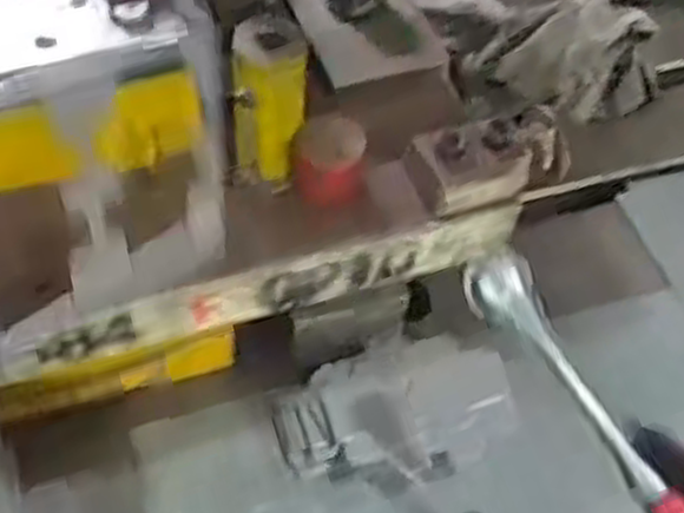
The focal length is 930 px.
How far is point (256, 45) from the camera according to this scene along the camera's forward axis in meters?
0.495

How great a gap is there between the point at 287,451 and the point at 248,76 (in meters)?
0.242

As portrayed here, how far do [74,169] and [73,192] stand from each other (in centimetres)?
1.1

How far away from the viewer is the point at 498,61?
76.7cm

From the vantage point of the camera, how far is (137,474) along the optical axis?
1.898 ft

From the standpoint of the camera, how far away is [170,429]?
59.7cm

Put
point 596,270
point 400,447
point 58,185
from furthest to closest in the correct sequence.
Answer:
point 596,270
point 400,447
point 58,185

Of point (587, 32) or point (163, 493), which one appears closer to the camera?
point (163, 493)

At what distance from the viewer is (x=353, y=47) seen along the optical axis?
1.989 ft

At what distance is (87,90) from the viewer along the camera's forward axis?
36.2cm

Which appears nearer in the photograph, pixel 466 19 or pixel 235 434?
pixel 235 434

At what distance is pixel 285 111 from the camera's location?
1.694 feet

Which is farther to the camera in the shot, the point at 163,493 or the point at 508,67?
the point at 508,67

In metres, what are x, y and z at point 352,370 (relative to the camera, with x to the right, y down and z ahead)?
(0.006, 0.073, 0.599)

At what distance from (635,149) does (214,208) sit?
1.718 ft

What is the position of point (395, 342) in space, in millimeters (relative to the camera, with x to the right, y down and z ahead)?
(35, 56, 613)

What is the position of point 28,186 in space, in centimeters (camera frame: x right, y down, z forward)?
(-12.3, -2.7, 36.0)

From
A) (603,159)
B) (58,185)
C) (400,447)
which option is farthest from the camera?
(603,159)

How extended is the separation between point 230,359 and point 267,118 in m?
0.181

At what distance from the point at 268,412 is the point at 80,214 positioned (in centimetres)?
25.7

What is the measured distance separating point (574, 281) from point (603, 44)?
190 mm

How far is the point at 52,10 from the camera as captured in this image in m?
0.516

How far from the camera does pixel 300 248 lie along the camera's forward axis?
560 millimetres
